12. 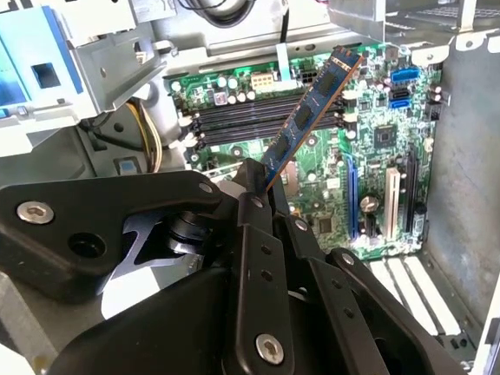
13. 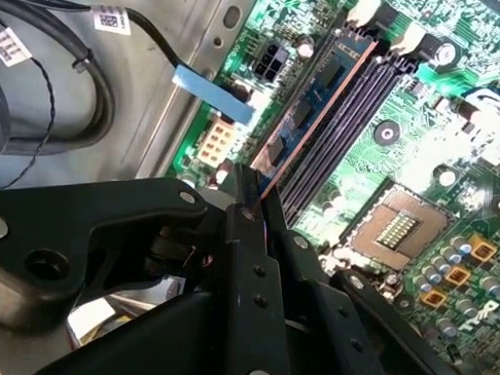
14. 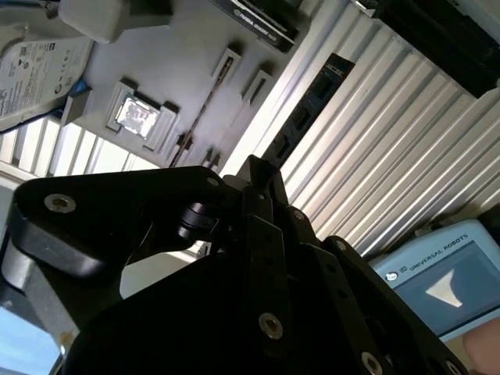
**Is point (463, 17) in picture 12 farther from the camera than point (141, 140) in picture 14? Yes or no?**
No

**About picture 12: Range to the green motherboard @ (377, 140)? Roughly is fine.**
13 inches

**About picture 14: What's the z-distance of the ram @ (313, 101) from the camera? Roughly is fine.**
5 inches

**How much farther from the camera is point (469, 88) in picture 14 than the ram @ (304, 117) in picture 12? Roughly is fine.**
2 inches

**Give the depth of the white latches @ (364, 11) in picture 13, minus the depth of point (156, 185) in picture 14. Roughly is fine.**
2 inches

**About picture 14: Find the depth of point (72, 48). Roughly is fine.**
10 inches

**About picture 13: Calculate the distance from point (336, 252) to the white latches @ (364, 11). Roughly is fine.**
5 inches

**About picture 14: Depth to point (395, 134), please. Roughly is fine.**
14 inches

